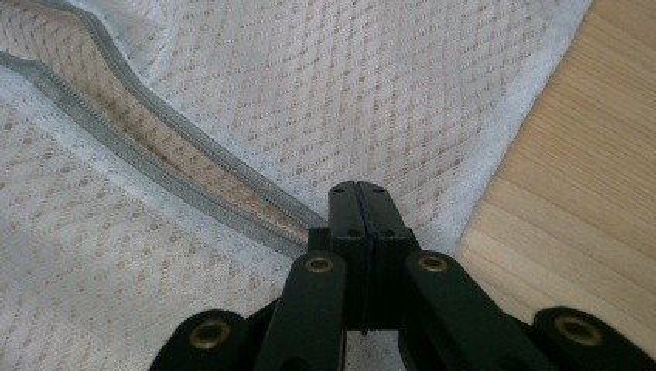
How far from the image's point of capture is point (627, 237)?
0.132 m

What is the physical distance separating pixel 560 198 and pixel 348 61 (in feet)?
0.348

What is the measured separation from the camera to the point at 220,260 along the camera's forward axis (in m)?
0.122

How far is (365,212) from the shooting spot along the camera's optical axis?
90mm

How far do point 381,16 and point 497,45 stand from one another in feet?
0.178

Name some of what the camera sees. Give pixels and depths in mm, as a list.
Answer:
- grey zipper teeth (192, 186): 128 mm

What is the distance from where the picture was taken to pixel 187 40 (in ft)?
0.504

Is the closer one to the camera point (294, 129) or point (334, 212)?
point (334, 212)

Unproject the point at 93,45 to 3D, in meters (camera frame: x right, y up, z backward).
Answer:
(-0.102, 0.061, -0.146)

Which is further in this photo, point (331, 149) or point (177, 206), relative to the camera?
point (331, 149)

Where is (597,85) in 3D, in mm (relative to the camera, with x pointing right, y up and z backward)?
(116, 43, -144)

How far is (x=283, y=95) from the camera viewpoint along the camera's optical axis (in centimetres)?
14.9

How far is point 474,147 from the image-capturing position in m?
0.143

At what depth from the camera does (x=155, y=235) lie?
12.2 centimetres

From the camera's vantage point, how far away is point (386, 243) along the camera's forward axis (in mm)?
79

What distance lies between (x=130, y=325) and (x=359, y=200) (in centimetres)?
10.7

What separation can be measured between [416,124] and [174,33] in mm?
119
